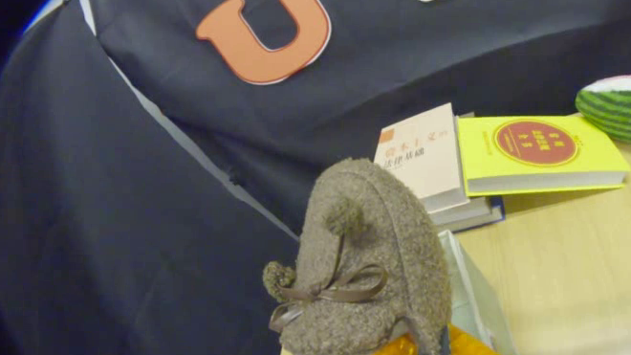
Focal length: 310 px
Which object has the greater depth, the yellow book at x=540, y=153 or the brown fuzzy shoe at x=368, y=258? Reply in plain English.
Between the yellow book at x=540, y=153 and the brown fuzzy shoe at x=368, y=258, the greater distance from the camera belongs to the yellow book.
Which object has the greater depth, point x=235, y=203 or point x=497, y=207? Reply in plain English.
Between point x=235, y=203 and point x=497, y=207, the greater distance from the camera belongs to point x=235, y=203.
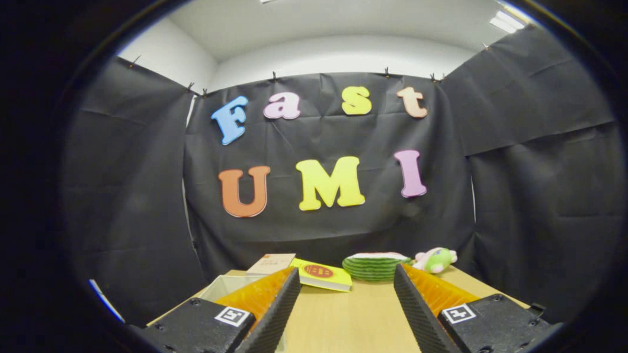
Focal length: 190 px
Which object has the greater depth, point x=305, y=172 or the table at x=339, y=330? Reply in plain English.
Between point x=305, y=172 and the table at x=339, y=330, the greater distance from the camera belongs to point x=305, y=172.
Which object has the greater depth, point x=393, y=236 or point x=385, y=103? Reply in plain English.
Between point x=393, y=236 and point x=385, y=103, the greater distance from the camera belongs to point x=385, y=103.
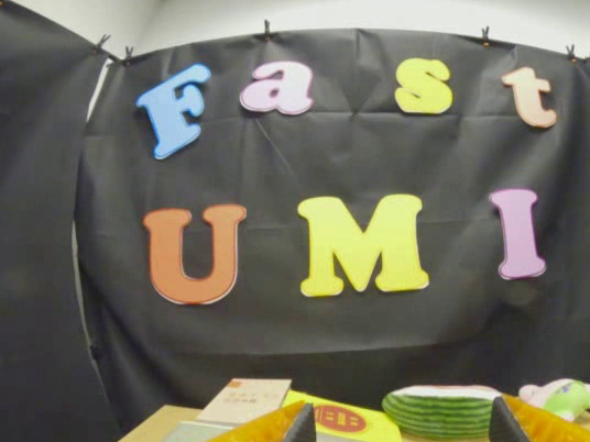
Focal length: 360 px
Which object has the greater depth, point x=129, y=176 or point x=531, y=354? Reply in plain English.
Between point x=129, y=176 and point x=531, y=354, the greater distance from the camera belongs to point x=129, y=176.
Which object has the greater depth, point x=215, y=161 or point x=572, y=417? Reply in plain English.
Between point x=215, y=161 and point x=572, y=417, the greater distance from the camera belongs to point x=215, y=161.
